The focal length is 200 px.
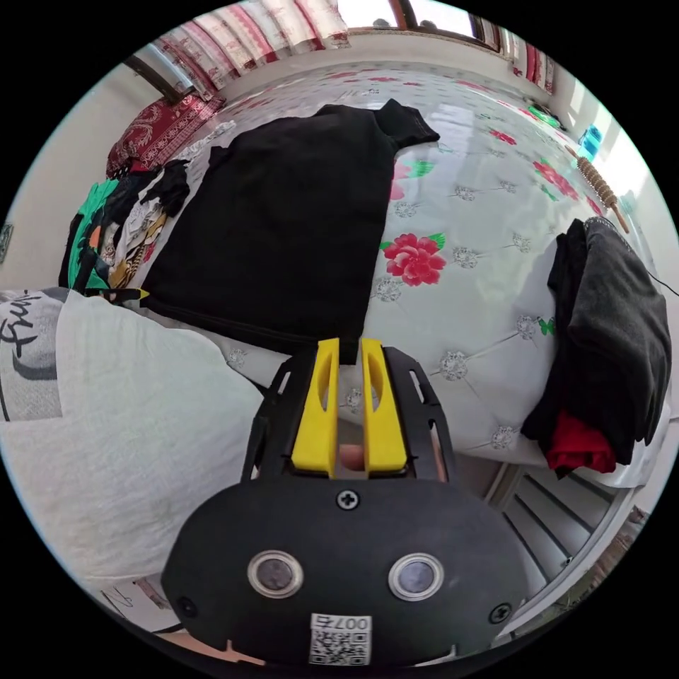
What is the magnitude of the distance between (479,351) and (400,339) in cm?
10.0

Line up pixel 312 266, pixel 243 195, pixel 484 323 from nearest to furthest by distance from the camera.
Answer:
pixel 484 323
pixel 312 266
pixel 243 195

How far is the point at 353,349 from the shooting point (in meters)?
0.236

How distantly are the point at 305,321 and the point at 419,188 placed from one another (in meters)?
0.290

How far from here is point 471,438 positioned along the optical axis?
0.656ft

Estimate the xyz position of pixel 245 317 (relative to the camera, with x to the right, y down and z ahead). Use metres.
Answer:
(-0.140, -0.043, 0.281)

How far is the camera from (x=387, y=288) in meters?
0.242

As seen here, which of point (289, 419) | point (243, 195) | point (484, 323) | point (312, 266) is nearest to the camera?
point (289, 419)

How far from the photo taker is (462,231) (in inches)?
8.94

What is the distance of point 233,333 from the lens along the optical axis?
0.285 m

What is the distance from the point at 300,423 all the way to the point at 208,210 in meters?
0.513

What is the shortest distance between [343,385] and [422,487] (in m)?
0.195

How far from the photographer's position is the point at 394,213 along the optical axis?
10.04 inches

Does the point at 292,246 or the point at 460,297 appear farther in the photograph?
the point at 292,246

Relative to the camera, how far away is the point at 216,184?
344 mm

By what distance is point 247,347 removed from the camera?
0.281 meters

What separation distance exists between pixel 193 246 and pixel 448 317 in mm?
486

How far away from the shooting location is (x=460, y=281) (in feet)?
0.721

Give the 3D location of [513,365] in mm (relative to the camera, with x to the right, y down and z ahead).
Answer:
(219, 24, 190)

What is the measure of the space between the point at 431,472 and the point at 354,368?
184 millimetres

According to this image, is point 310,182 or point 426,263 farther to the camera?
point 310,182

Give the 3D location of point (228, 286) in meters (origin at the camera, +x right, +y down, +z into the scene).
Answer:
(-0.184, -0.101, 0.295)

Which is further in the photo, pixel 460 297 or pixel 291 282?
pixel 291 282
